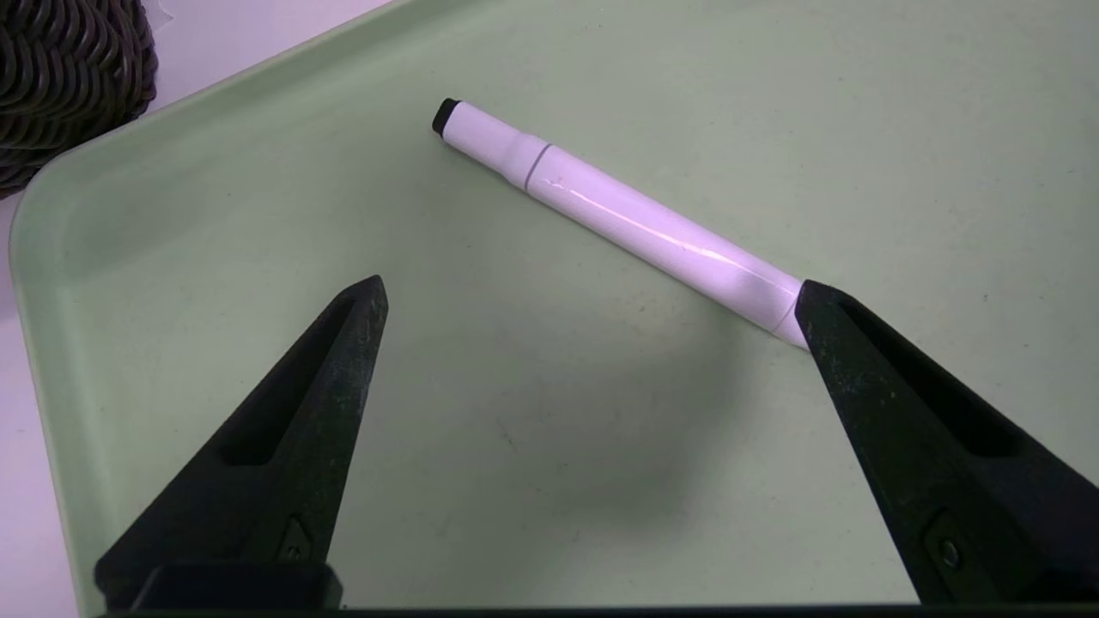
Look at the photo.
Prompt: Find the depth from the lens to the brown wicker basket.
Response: 17.4 centimetres

